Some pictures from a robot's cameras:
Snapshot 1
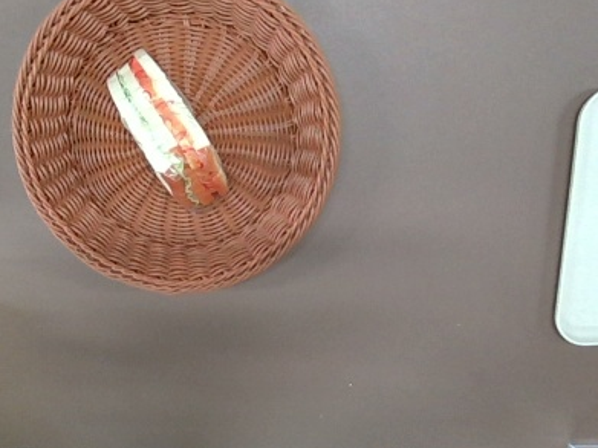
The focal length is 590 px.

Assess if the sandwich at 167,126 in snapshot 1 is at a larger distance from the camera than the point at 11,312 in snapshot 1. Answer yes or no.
no
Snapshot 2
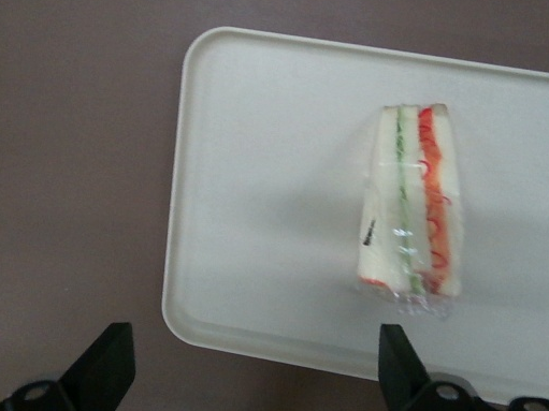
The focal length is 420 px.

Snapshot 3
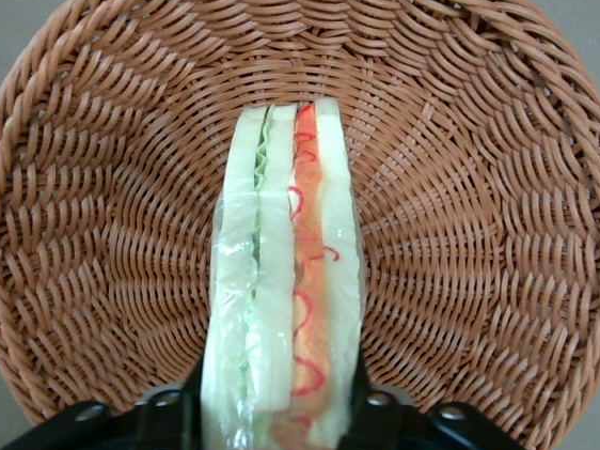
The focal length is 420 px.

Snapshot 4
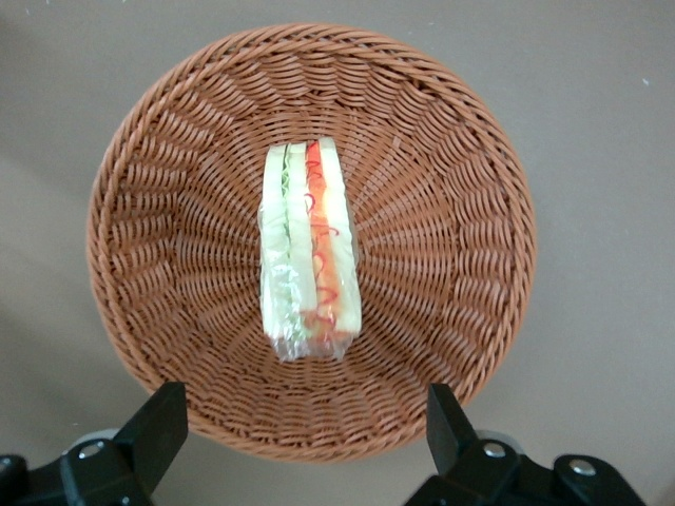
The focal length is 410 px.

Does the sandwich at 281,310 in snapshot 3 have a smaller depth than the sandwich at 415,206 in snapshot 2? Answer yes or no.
yes
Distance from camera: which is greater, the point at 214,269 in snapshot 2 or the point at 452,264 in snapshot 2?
the point at 214,269 in snapshot 2
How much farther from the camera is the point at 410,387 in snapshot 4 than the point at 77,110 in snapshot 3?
12 centimetres
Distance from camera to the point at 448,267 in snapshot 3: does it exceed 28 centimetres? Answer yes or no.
no
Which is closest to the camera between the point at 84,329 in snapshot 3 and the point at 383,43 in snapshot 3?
the point at 383,43 in snapshot 3
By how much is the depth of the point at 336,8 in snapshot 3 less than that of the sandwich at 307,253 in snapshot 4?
4 centimetres
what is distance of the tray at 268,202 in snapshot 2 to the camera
around 34 centimetres
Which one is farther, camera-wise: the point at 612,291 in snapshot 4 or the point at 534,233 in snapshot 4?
the point at 612,291 in snapshot 4
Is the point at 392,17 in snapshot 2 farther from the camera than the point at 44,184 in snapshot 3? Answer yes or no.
yes
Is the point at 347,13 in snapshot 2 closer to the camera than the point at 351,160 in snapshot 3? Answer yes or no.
no
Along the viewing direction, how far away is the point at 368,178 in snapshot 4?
around 30 centimetres
